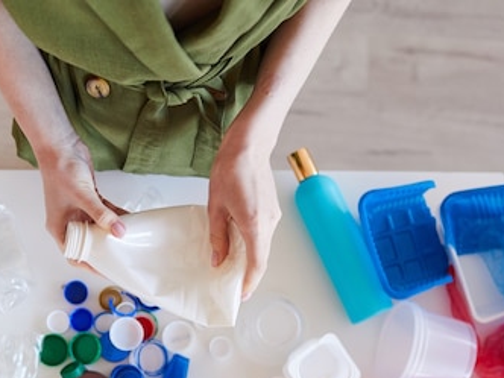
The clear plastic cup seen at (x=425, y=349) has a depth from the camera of 1.45 m.
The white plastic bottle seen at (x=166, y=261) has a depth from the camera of 1.24 m.
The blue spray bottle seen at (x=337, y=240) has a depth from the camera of 1.47 m.
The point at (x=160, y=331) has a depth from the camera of 1.48 m.
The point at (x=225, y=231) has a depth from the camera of 1.23 m.
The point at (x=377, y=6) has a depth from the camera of 1.96 m.
